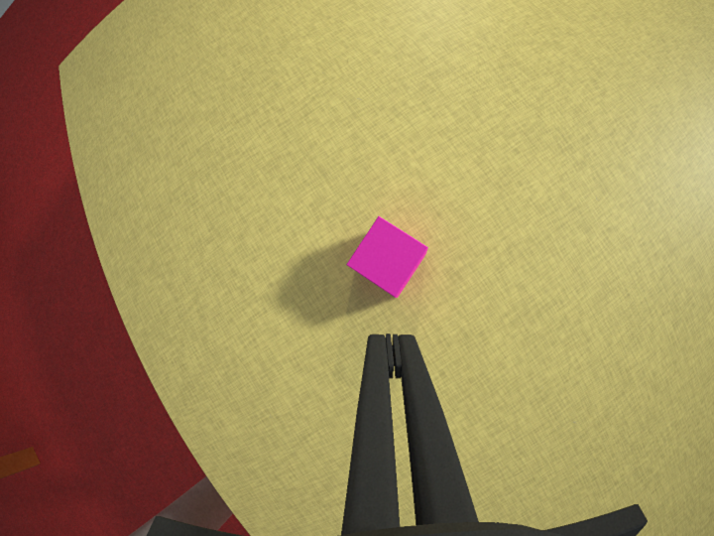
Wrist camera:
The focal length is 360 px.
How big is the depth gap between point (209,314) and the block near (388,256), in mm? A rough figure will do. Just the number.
57
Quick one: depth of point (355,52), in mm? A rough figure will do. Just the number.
282
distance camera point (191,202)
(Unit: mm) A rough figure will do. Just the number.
294
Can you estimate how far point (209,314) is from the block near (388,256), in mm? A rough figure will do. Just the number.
160
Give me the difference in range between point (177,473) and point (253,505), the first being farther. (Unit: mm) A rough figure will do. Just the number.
755
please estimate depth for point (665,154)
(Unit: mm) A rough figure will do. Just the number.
231
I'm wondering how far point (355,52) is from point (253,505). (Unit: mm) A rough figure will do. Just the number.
413
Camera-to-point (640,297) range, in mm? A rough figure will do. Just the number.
229
